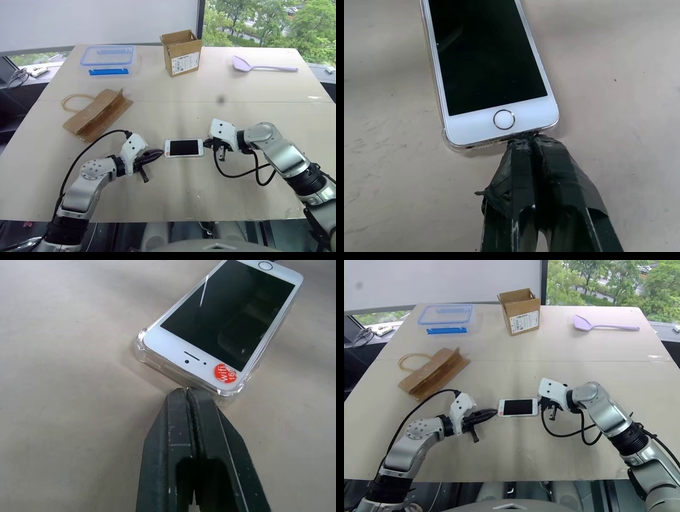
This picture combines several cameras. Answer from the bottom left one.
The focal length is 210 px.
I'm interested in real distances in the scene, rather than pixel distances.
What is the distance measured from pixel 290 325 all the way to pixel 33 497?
17.1 cm

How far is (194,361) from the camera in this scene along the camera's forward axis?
10.6cm

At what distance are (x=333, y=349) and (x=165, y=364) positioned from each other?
0.11 metres

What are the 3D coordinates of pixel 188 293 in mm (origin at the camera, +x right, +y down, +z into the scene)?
(13, -60, 133)

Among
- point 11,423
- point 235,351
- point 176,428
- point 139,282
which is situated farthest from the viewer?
point 139,282

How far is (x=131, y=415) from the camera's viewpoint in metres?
0.10

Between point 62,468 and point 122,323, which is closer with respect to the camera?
point 62,468

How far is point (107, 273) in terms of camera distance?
149mm

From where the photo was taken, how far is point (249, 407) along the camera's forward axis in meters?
0.11

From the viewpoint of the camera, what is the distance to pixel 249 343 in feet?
0.38

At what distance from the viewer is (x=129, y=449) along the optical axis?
0.09 metres

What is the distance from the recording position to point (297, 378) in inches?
4.66

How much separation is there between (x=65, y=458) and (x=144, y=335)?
69 mm

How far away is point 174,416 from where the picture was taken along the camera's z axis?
0.07 m

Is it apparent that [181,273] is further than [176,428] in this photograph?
Yes

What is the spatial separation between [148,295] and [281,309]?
0.291 feet

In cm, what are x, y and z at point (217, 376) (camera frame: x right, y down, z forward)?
(2.5, -0.5, 10.3)

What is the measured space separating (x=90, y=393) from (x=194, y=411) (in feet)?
0.18

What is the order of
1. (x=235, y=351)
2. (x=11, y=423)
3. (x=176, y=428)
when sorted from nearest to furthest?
1. (x=176, y=428)
2. (x=11, y=423)
3. (x=235, y=351)

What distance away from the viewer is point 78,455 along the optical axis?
8.6 centimetres

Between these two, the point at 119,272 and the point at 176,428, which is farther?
the point at 119,272

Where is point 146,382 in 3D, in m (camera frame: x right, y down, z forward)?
(-0.011, -0.002, 0.108)

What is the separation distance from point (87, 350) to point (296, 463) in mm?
119
